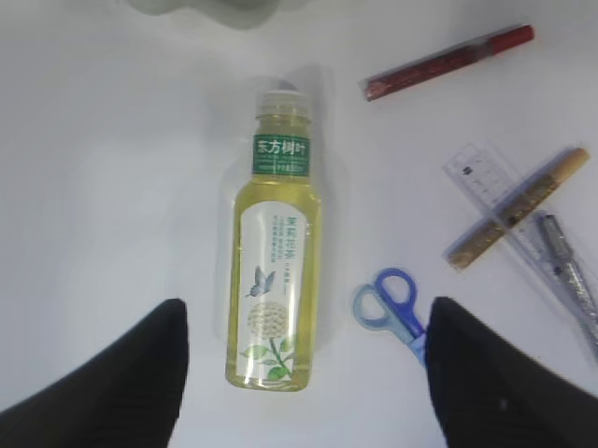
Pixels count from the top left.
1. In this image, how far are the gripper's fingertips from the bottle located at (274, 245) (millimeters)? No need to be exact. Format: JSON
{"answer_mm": 181}
